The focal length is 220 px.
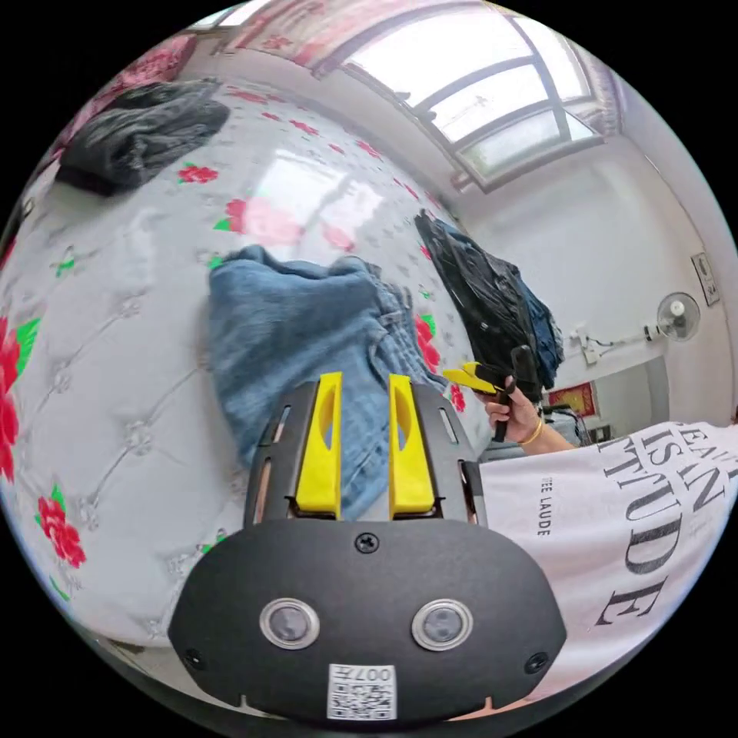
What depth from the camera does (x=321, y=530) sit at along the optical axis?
4.8 centimetres

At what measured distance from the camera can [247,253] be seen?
194 millimetres

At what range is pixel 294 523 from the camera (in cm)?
4.9

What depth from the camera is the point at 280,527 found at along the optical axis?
0.155 feet

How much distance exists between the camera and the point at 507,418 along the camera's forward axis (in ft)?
1.109
